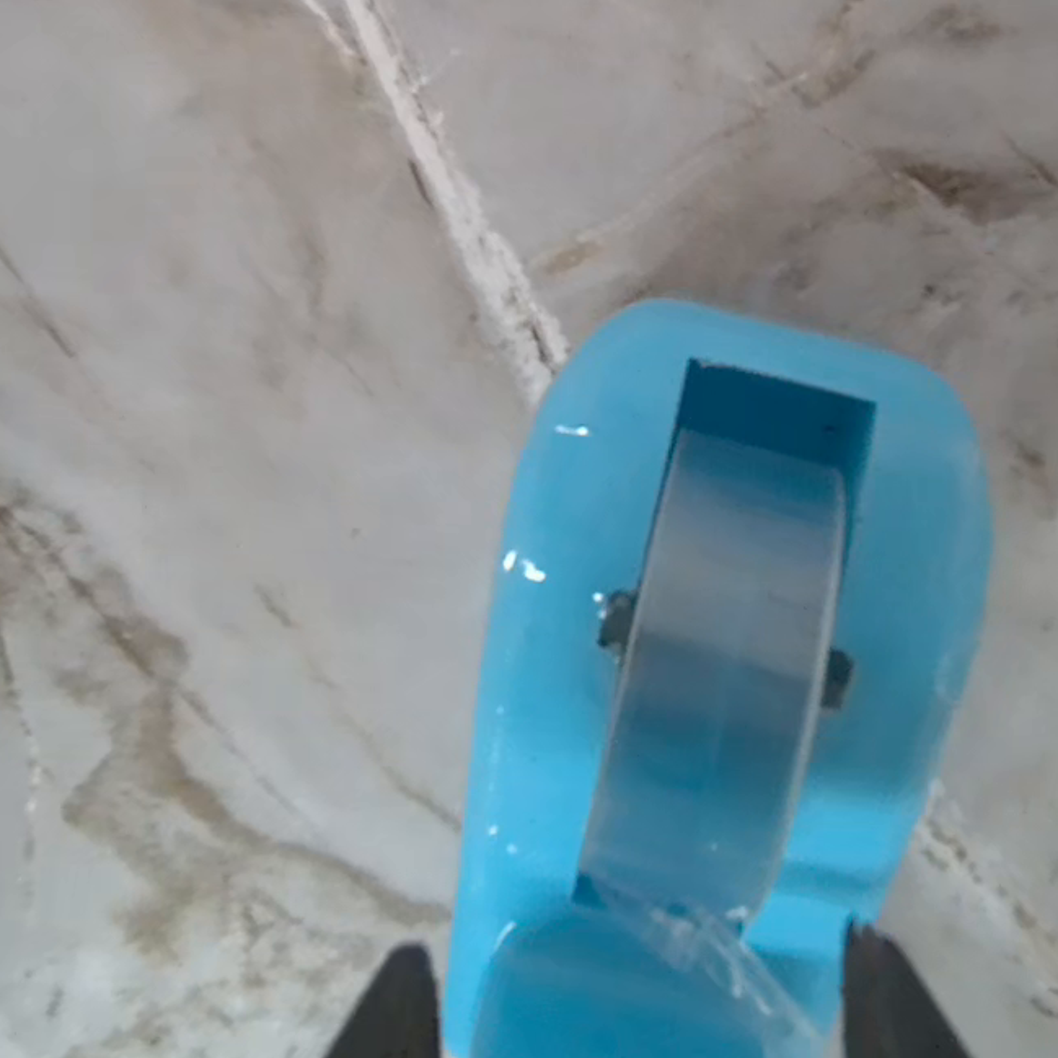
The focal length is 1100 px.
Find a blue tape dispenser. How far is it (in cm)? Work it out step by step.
Pixel: (747, 524)
Edges: (476, 709), (910, 833)
Span in pixels = √((910 − 476)² + (833 − 709)²) = 451 px
Real span ≈ 5.1 cm
Depth = focal length × real span ÷ span in pixels = 1100 × 5.1 ÷ 451 = 12.4 cm
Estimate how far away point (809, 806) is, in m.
0.124
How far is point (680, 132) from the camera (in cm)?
16.3
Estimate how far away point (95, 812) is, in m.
0.166
